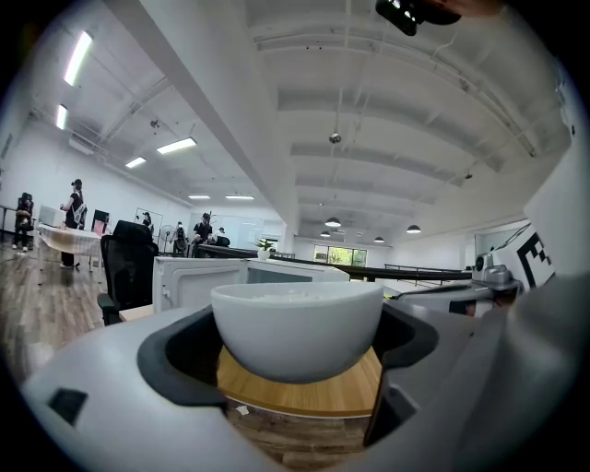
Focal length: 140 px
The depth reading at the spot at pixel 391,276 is 0.91 metres.
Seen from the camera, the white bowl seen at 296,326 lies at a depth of 0.04 metres.
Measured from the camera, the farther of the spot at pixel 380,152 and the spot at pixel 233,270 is the spot at pixel 380,152.
